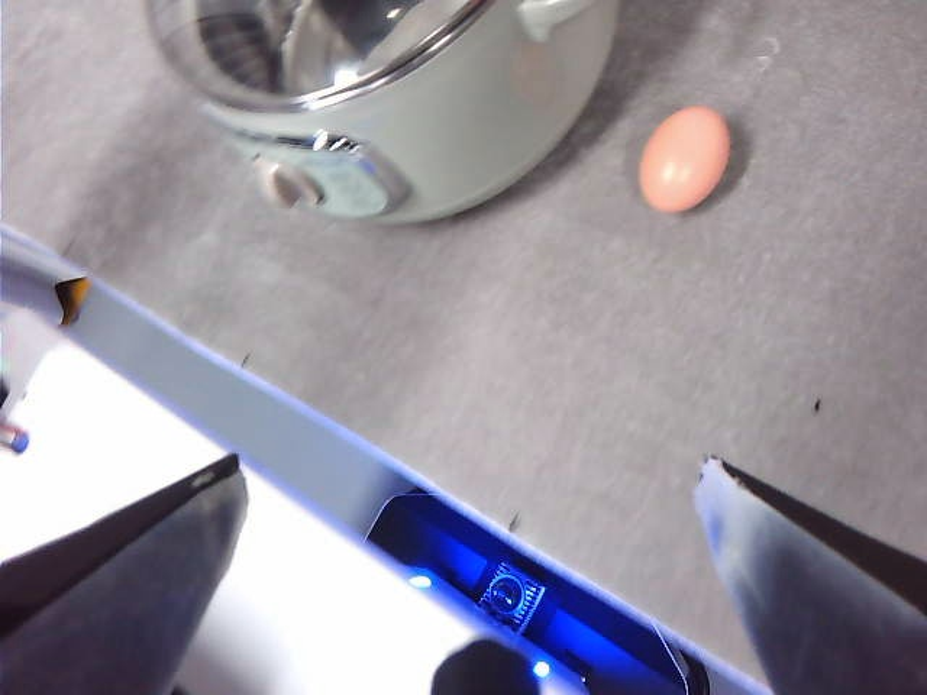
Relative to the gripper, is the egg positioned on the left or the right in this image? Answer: right
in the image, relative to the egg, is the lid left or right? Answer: left
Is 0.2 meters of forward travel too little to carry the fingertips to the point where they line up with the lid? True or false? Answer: true
